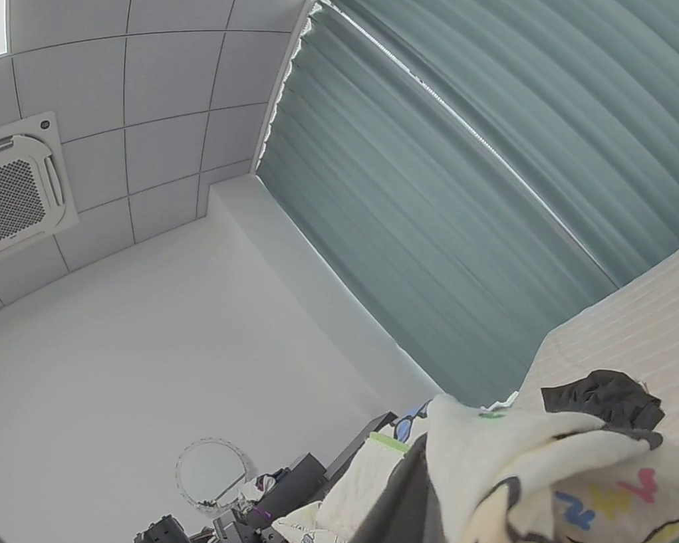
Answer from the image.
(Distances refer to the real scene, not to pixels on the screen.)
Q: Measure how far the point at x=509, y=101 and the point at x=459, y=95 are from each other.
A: ~0.28 m
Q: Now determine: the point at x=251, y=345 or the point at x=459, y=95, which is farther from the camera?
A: the point at x=251, y=345
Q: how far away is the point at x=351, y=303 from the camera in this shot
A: ~2.89 m
